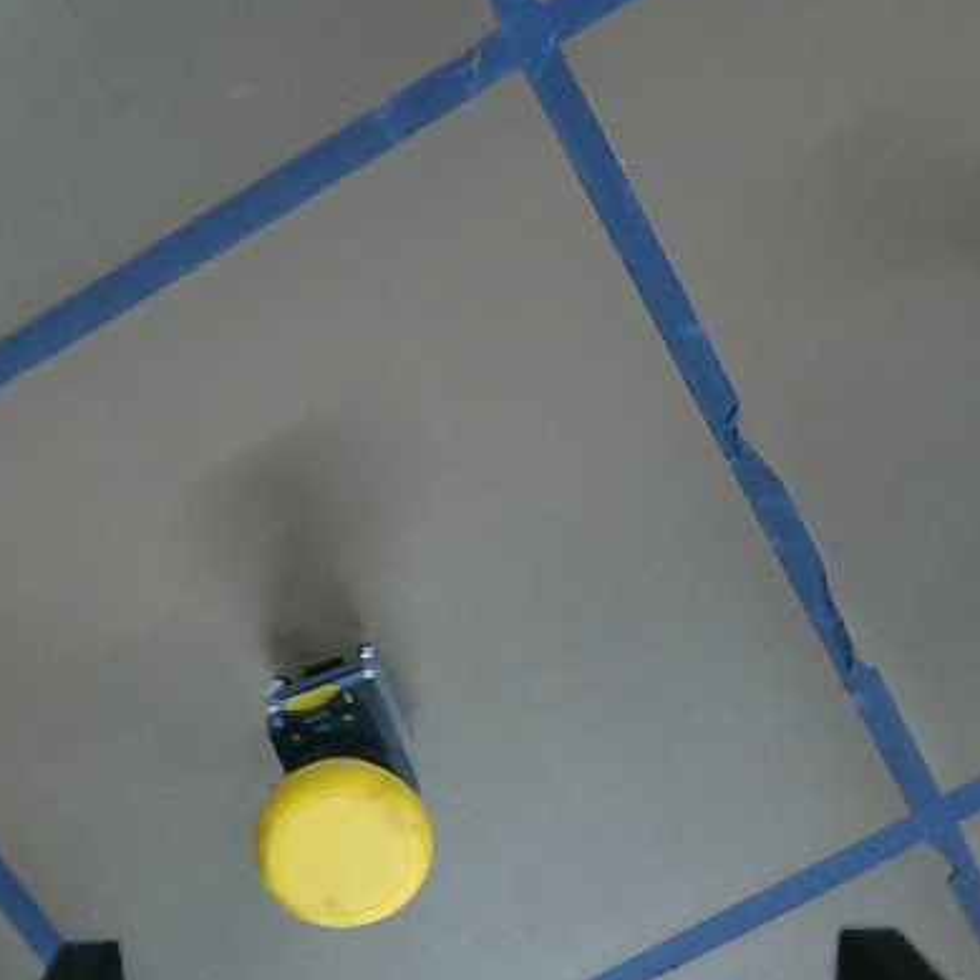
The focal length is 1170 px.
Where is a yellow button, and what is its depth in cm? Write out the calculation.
Position in the image: (343, 830)
Endpoints: (255, 842), (432, 842)
Size in the image = 432 − 255 = 177 px
True size ≈ 3.8 cm
Distance from the camera = focal length × true size ÷ size in the image = 1170 × 3.8 ÷ 177 = 25.1 cm
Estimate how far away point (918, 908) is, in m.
0.341
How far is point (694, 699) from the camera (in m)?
0.323
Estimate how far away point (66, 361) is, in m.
0.296
